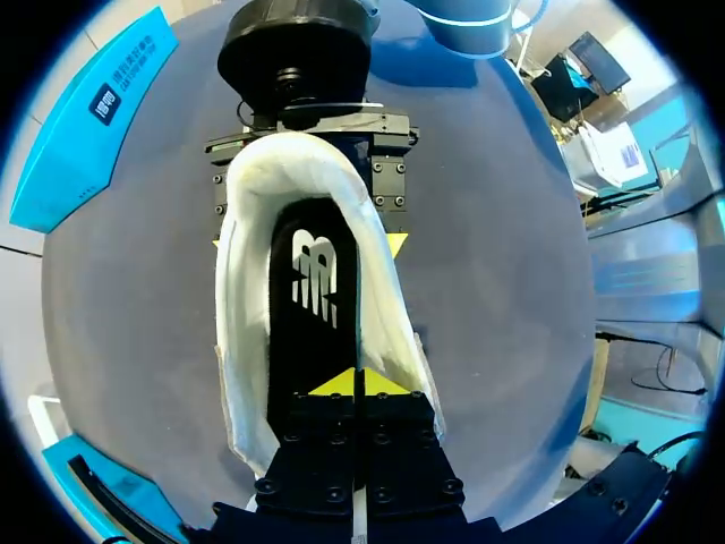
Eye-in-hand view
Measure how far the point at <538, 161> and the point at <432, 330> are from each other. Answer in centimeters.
My estimate is 26.0 cm.

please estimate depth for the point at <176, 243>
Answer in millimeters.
About 170 mm from the camera.

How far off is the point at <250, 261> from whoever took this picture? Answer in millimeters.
That's 115 mm.

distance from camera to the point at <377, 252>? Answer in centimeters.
About 9.2 cm.

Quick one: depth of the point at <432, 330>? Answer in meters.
About 0.186 m from the camera.

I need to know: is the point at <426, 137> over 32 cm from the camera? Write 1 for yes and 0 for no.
0

